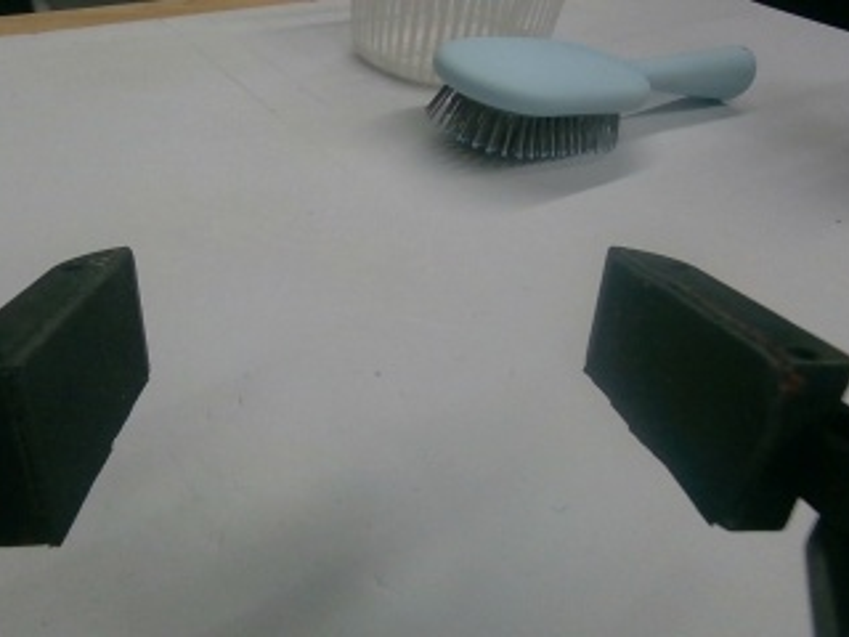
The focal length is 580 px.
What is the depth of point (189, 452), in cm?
15.0
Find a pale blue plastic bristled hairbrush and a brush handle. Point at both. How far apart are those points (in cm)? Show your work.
Pale blue plastic bristled hairbrush: pixel (531, 99), depth ≈ 24.6 cm
Brush handle: pixel (712, 72), depth ≈ 32.9 cm
Gap in the image plane ≈ 14.0 cm
Depth gap = 32.9 − 24.6 = 8.3 cm
Straight-line distance = √(gap in the image plane² + depth gap²) = √(14.0² + 8.3²) = 16.3 cm
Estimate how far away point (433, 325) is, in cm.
19.5
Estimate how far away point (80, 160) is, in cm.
24.8
